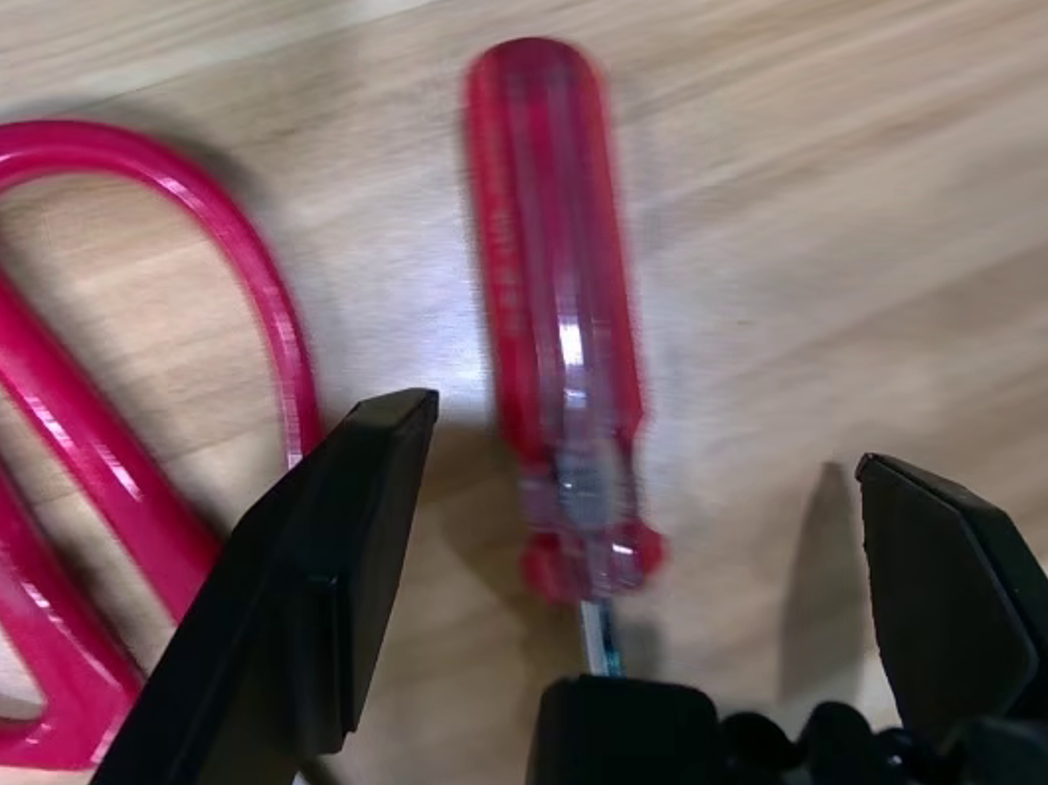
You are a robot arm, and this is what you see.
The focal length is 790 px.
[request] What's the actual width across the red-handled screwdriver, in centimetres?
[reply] 2.3 cm.
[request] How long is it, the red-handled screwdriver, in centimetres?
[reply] 8.8 cm.
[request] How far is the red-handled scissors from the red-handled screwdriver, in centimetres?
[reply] 7.2 cm.
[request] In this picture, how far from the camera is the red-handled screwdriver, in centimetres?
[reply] 11.7 cm.
